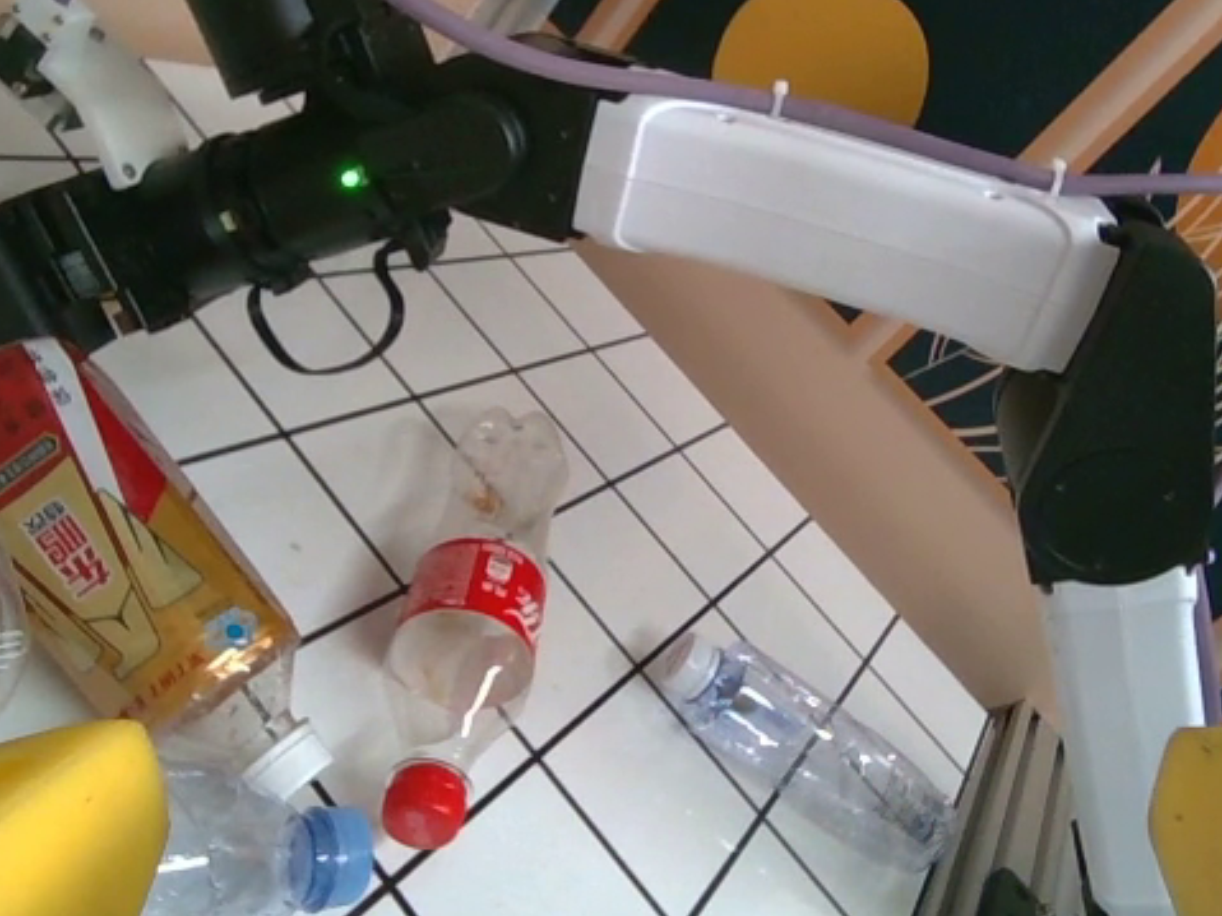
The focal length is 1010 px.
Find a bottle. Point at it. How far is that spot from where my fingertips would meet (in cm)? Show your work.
Where the fingertips would meet: at (658, 773), depth: about 9.4 cm
Bottle: at (475, 605), depth: about 42.0 cm
Ahead = object depth - fingertip depth = 42.0 - 9.4 = 32.6 cm
Right of the fingertips: about -7.1 cm
Down from the fingertips: about 4.9 cm
Distance = sqrt(ahead^2 + right^2 + down^2) = sqrt(32.6^2 + (-7.1)^2 + 4.9^2) = 33.7 cm
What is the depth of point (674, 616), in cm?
60.3
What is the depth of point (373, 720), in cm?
42.3
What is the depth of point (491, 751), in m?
0.45
